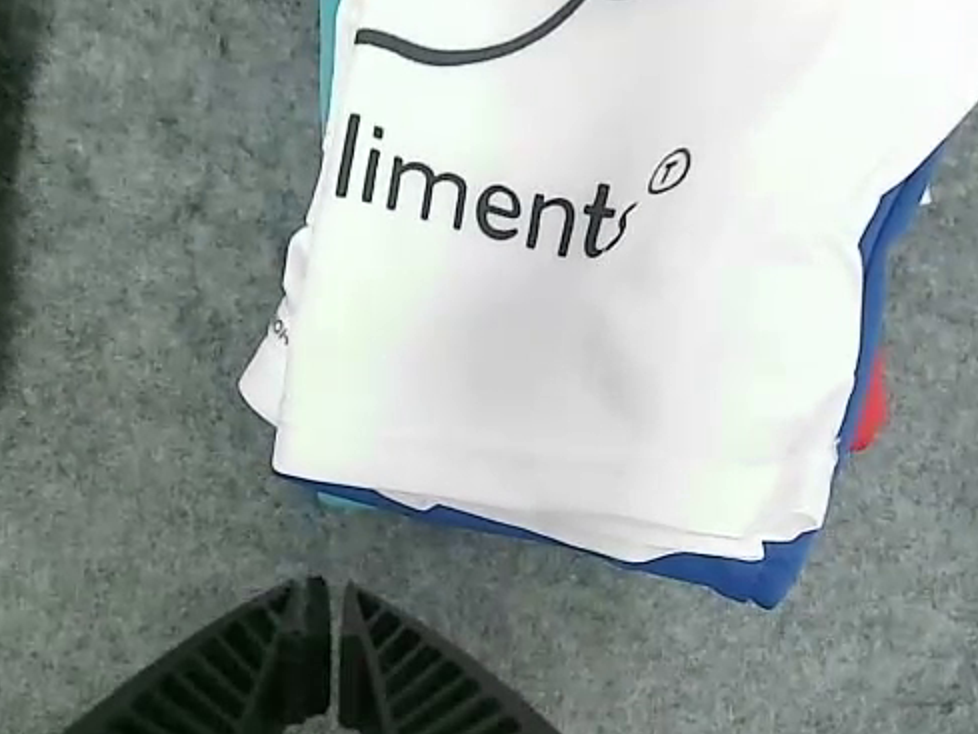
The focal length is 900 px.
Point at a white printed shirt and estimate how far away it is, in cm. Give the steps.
Pixel: (611, 259)
Edge pixels: (322, 150), (885, 292)
Span in pixels = sqrt((885 - 322)^2 + (292 - 150)^2) = 581 px
Physical span: about 13.5 cm
Distance from the camera = focal length * physical span / span in pixels = 900 * 13.5 / 581 = 20.9 cm
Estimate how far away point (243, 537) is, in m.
0.261
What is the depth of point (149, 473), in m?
0.257
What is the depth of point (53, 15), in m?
0.250
